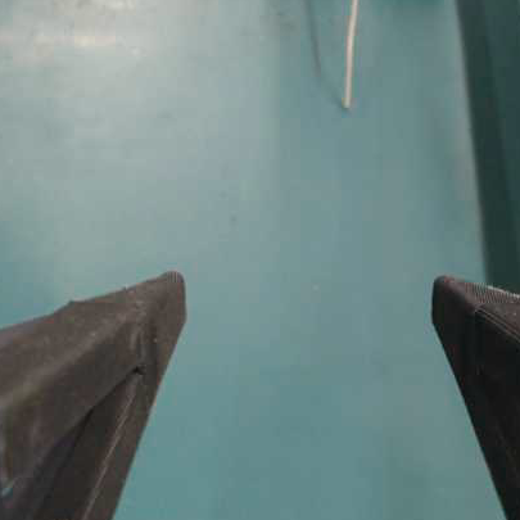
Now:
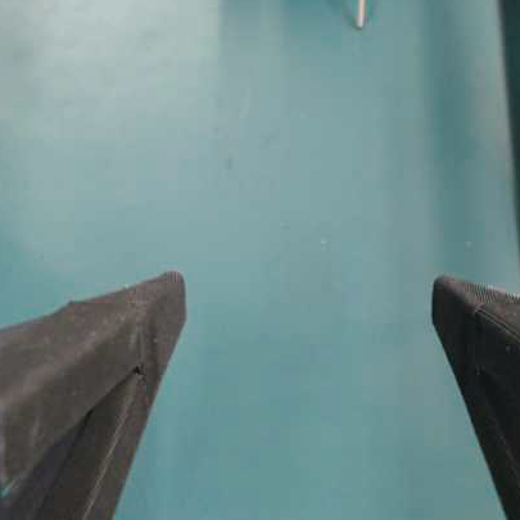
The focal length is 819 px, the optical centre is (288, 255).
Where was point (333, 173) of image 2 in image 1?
[323, 231]
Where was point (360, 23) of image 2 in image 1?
[347, 104]
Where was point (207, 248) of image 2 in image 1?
[214, 293]
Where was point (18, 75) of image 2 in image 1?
[50, 148]
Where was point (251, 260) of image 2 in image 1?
[252, 303]
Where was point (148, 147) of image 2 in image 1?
[162, 208]
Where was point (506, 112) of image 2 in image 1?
[474, 179]
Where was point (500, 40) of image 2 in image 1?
[467, 119]
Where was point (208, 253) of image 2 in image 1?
[215, 298]
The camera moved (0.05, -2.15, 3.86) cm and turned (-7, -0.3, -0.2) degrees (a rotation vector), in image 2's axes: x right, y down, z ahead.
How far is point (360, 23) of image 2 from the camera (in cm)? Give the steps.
Match in image 1: (347, 104)
Lens distortion: small
With the camera's turn undone = (347, 104) rotated by (7, 0.3, 0.2) degrees = (354, -2)
Parallax in y = -2 - 23 = -25 px
Pixels from centre = -2 - 255 = -257 px
Depth = (focal length × move down - pixels from centre × move ahead) / parallax = (819 × (-2.15) - (-257) × 3.86) / (-25) = (-1760.85 - (-992.02)) / (-25) = -768.83 / (-25) = 30.8 cm
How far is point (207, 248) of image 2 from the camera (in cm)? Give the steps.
Match in image 1: (214, 293)
Lens distortion: small
With the camera's turn undone = (214, 293) rotated by (7, 0.3, 0.2) degrees = (218, 193)
Parallax in y = 193 - 248 = -55 px
Pixels from centre = 193 - 255 = -62 px
Depth = (focal length × move down - pixels from centre × move ahead) / parallax = (819 × (-2.15) - (-62) × 3.86) / (-55) = (-1760.85 - (-239.32)) / (-55) = -1521.53 / (-55) = 27.7 cm
